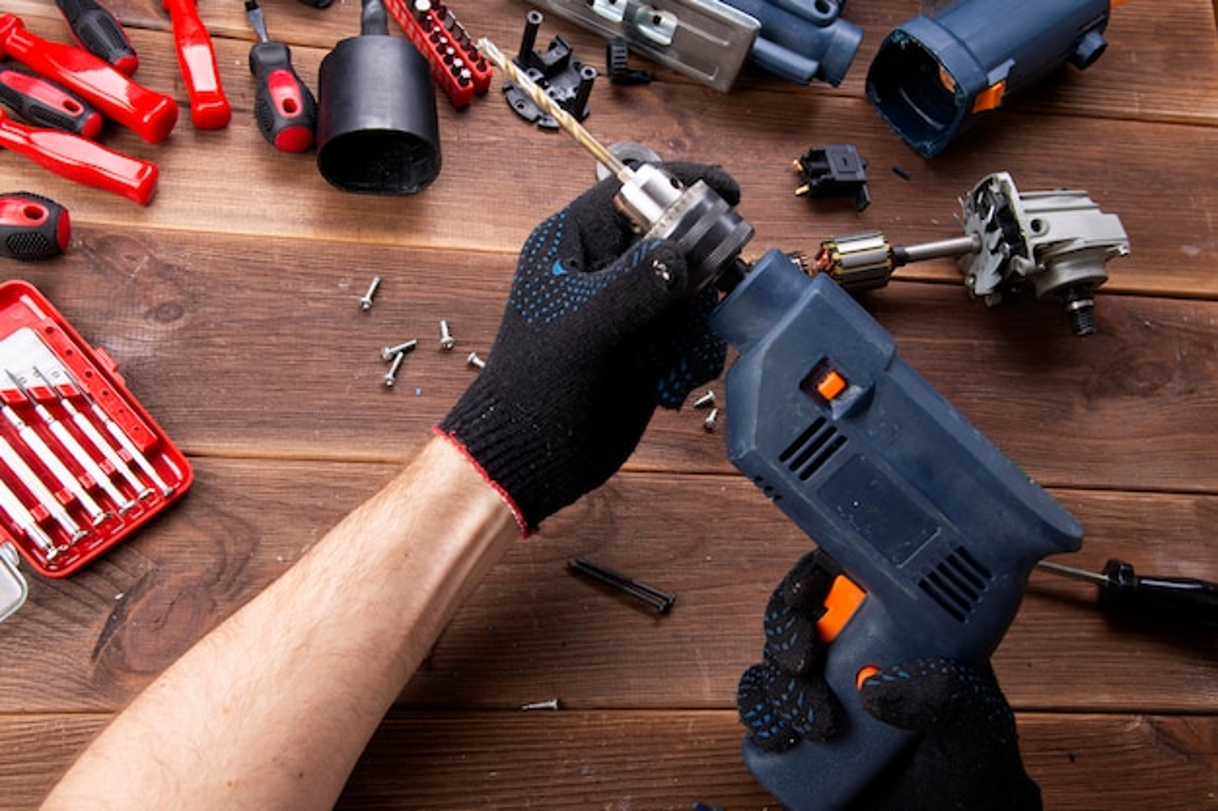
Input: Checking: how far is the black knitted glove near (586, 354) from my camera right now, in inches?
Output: 31.7 inches
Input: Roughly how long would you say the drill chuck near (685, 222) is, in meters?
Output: 0.063 meters
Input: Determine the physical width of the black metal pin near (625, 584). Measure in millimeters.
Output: 9 millimeters
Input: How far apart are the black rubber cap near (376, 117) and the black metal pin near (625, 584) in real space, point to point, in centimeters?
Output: 29.0 centimeters
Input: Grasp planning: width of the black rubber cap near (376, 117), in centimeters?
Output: 6.6 centimeters
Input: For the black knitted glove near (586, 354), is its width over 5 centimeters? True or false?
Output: true
